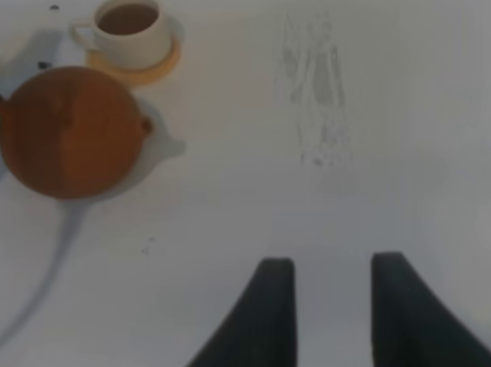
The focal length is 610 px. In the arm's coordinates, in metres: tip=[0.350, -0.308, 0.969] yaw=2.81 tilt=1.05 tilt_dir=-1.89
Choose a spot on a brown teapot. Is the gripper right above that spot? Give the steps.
Brown teapot: at (70, 129)
Spot straight below the gripper: below the picture
Error right in the picture ≈ -0.141 m
Error up in the picture ≈ 0.167 m
Picture right, in the arm's axes = (cos(yaw), sin(yaw)) = (cos(2.81), sin(2.81)) = (-0.946, 0.326)
Picture up, in the arm's axes = (-sin(yaw), cos(yaw)) = (-0.326, -0.946)
Move = error right × picture right + error up × picture up = -0.141 × (-0.946, 0.326) + 0.167 × (-0.326, -0.946) = (0.079, -0.204) m
Goal = tip + move = (0.350, -0.308) + (0.079, -0.204) = (0.429, -0.512) m
Distance to move = √(0.079² + (-0.204)²) = 0.219 m
Lined up (within 0.02 m)? 0.219 ≥ 0.02, so no
